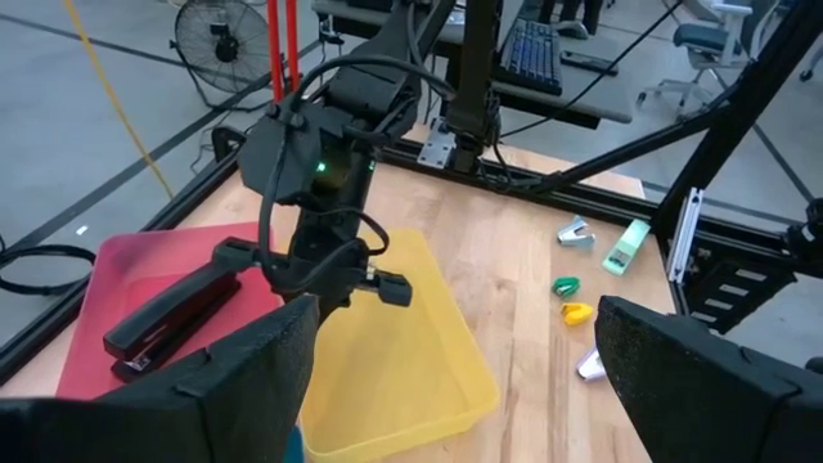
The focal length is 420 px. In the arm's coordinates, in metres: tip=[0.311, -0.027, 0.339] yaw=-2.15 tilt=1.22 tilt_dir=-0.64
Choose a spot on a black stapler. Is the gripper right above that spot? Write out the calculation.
Black stapler: pixel (174, 313)
Where the gripper would land: below the picture
Gap right in the picture ≈ -0.214 m
Gap up in the picture ≈ 0.205 m
Picture right, in the arm's axes = (cos(yaw), sin(yaw)) = (cos(-2.15), sin(-2.15)) = (-0.547, -0.837)
Picture up, in the arm's axes = (-sin(yaw), cos(yaw)) = (0.837, -0.547)
Move = gap right * picture right + gap up * picture up = -0.214 * (-0.547, -0.837) + 0.205 * (0.837, -0.547) = (0.289, 0.067) m
New position = tip + move = (0.311, -0.027) + (0.289, 0.067) = (0.600, 0.040) m
Distance to move = sqrt(0.289^2 + 0.067^2) = 0.297 m
Lined up (within 0.02 m)? 0.297 >= 0.02, so no
